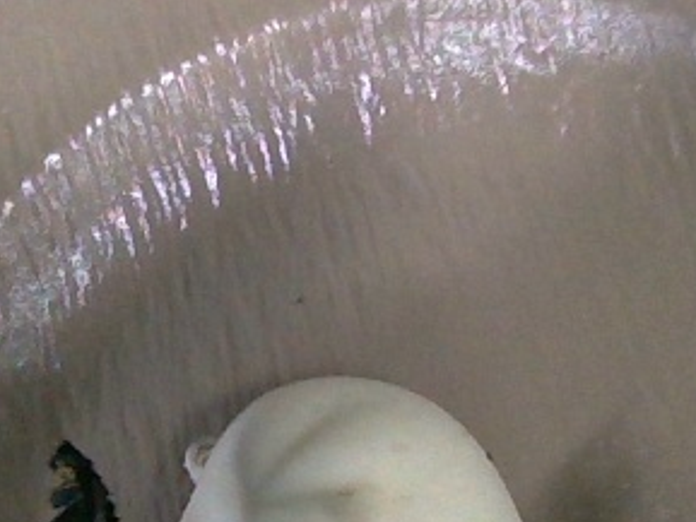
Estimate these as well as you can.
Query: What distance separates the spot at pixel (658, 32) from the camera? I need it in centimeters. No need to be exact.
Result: around 14 cm
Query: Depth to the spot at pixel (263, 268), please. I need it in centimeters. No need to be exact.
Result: around 15 cm
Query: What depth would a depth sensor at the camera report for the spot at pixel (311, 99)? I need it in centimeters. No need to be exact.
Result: around 15 cm
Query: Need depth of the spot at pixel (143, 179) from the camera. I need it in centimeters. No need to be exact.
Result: around 15 cm
